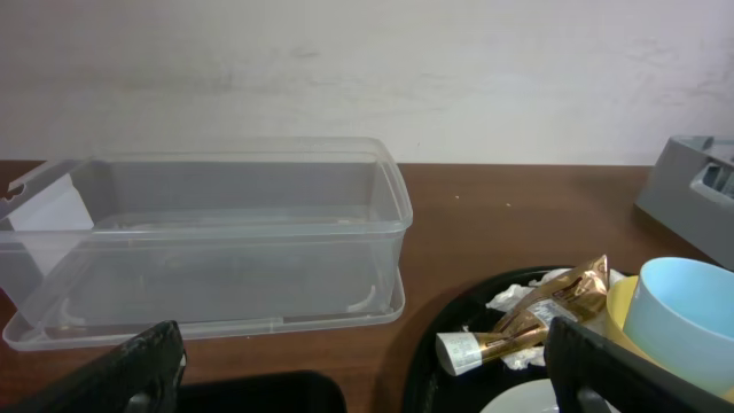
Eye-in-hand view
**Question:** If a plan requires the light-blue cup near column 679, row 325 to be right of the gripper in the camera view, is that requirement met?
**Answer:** yes

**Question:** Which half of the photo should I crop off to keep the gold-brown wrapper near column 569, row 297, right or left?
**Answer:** left

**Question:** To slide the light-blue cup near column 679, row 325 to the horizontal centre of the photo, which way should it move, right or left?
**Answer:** left

